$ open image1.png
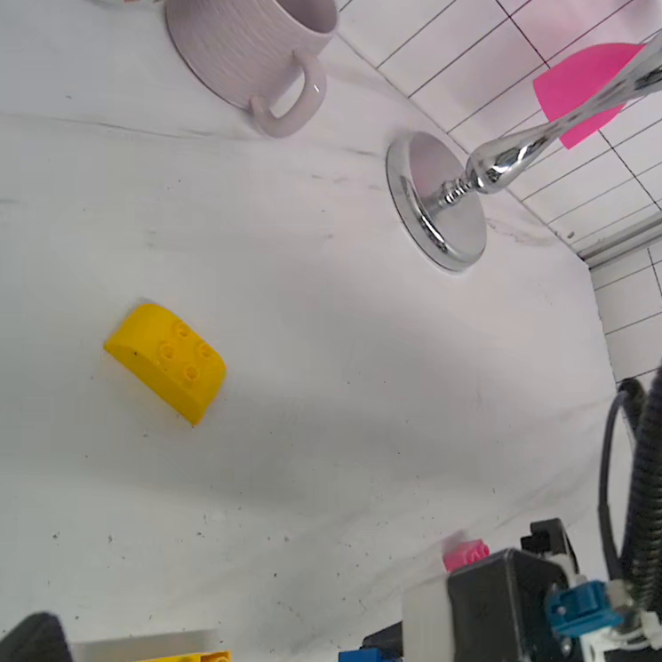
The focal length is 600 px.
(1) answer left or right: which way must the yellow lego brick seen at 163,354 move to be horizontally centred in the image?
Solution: right
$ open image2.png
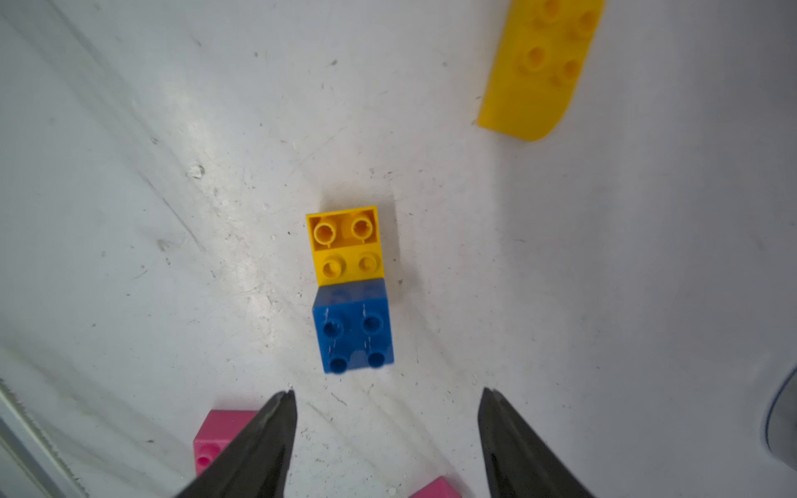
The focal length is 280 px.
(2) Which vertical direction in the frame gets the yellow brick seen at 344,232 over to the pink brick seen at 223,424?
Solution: down
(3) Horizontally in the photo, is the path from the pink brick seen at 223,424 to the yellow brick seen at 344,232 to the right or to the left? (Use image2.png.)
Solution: right
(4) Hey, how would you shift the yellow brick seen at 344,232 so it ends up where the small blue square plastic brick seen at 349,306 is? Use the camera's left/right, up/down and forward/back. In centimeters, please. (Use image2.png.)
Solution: 0.4 centimetres to the right / 2.9 centimetres down / 1.4 centimetres back
